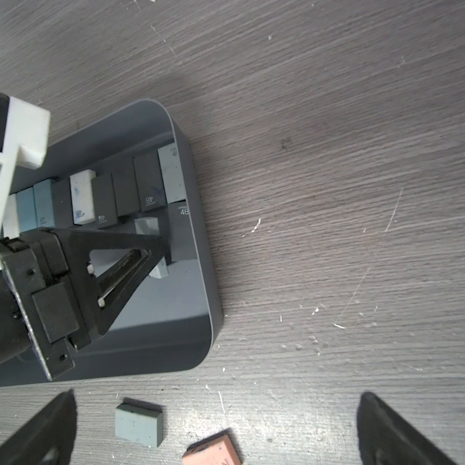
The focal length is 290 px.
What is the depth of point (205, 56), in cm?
24.2
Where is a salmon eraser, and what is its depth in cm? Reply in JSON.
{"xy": [211, 461], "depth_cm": 23.1}
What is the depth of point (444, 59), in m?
0.181
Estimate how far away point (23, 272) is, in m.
0.140
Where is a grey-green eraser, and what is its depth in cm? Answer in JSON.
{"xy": [137, 422], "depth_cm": 25.9}
